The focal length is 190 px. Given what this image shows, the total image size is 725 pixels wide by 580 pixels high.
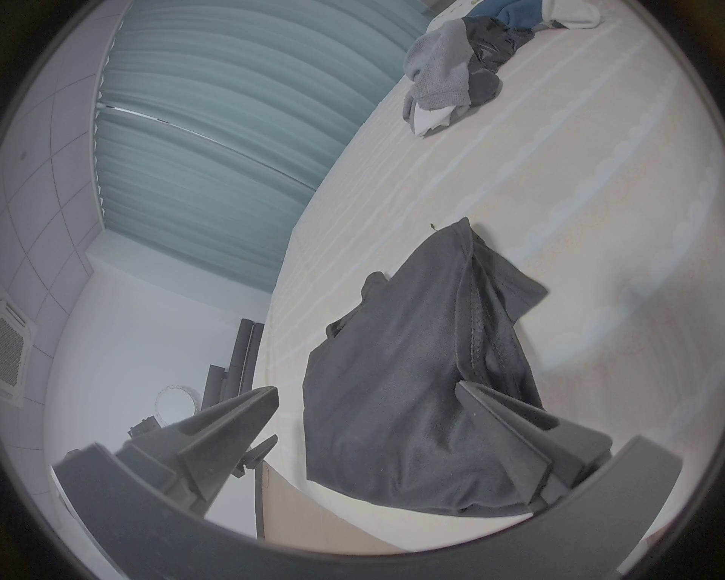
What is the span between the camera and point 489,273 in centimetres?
12.8

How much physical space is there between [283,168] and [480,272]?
166.5 centimetres

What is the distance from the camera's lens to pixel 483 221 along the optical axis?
15.7 centimetres

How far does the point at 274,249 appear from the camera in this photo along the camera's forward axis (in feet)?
6.421

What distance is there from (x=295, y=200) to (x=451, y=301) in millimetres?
1730

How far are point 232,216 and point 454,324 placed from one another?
2.077m

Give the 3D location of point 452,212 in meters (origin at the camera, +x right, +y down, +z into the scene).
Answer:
(0.097, -0.084, 0.191)

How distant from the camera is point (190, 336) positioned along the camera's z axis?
1744 millimetres

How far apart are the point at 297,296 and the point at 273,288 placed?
6.936 feet

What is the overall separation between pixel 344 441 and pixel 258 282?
2556mm

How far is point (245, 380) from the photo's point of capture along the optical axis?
1828 mm

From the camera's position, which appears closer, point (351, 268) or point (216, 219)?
point (351, 268)

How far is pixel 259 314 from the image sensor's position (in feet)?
7.578

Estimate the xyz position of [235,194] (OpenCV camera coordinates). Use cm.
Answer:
(-110.2, -83.8, 141.5)

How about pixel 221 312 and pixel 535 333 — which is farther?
pixel 221 312

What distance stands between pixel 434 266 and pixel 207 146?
1891 millimetres

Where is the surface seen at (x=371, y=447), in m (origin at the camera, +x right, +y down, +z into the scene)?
(0.009, 0.141, 0.148)

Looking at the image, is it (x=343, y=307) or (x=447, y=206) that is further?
(x=343, y=307)

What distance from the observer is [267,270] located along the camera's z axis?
7.214 ft

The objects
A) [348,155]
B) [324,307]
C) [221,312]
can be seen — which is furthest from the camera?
[221,312]

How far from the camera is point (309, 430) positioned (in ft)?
0.790

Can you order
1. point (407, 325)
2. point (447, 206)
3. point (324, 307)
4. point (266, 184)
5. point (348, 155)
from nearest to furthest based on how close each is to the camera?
point (407, 325), point (447, 206), point (324, 307), point (348, 155), point (266, 184)

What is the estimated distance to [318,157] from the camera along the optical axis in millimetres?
1275
